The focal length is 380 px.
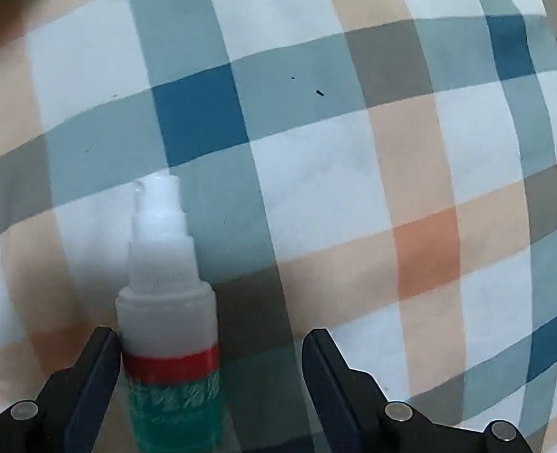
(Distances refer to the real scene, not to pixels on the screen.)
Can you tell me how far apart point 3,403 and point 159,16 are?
6.67 inches

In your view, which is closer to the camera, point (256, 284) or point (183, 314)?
point (183, 314)

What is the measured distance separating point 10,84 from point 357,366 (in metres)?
0.170

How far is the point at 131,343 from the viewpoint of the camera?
0.336 ft

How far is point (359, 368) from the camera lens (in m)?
0.137

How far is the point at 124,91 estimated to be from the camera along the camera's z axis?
0.117 meters

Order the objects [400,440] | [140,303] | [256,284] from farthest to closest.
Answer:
[256,284] → [140,303] → [400,440]

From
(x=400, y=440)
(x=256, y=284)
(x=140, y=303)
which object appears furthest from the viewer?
(x=256, y=284)

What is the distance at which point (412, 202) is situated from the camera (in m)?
0.134

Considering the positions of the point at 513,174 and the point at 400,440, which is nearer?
the point at 400,440

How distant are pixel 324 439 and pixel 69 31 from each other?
188 millimetres

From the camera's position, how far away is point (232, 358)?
0.428 ft

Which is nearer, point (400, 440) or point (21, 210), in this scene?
point (400, 440)

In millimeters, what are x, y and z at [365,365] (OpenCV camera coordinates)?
(35, 52, 137)

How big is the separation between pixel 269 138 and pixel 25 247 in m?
0.096

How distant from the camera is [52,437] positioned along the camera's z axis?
5.7 centimetres

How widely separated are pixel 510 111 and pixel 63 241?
188 millimetres

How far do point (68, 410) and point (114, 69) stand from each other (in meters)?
0.109

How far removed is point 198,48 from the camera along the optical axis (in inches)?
4.70

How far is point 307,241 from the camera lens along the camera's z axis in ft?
0.425

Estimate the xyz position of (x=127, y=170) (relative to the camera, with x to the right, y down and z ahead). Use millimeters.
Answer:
(-50, -19, 119)

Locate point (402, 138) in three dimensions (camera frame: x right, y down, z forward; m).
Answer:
(0.046, -0.032, 0.132)

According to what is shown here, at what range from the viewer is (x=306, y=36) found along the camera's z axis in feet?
0.406
